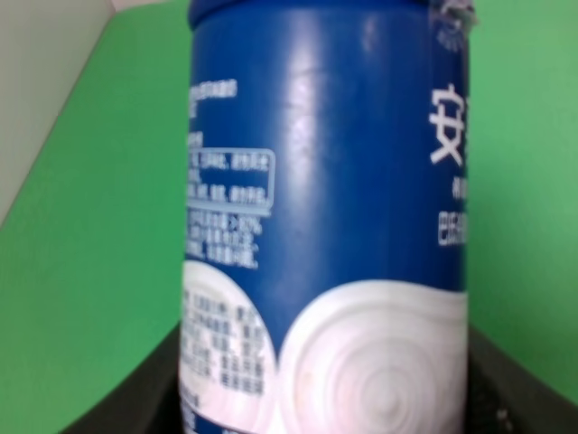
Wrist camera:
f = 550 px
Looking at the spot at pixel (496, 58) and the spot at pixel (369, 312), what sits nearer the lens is the spot at pixel (369, 312).
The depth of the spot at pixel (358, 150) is 0.07 m.
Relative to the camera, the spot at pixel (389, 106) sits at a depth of 0.07 m.
